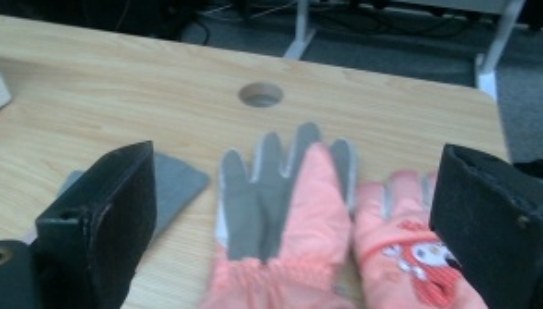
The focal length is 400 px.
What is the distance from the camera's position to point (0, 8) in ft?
4.555

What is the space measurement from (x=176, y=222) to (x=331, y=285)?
0.450ft

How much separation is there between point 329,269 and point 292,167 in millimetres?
100

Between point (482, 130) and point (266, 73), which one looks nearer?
point (482, 130)

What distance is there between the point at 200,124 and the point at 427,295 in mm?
263

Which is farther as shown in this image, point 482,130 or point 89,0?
point 89,0

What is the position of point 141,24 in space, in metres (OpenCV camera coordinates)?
(-0.522, -0.518, 1.576)

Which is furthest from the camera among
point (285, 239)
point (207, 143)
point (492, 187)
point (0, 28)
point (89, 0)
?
point (89, 0)

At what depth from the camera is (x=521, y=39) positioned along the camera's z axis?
5.947 ft

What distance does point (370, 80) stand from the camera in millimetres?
475

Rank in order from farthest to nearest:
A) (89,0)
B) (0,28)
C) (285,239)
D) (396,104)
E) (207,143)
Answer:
(89,0) → (0,28) → (396,104) → (207,143) → (285,239)

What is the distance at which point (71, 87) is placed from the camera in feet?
1.485

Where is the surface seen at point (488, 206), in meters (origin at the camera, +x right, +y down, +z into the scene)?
(0.041, 0.010, 0.078)

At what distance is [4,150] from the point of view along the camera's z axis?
374 millimetres

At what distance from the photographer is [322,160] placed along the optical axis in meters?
0.292

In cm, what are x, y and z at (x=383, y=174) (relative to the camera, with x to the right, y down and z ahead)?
(9.9, 1.8, 36.1)

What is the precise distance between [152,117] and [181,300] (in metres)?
0.211

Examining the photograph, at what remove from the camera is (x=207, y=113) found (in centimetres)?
42.3

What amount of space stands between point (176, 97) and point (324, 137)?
6.75 inches

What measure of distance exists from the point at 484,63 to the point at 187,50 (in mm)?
1364

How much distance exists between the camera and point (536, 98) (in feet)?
4.853

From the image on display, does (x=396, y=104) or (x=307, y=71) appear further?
(x=307, y=71)

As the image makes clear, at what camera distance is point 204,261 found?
29.3 cm
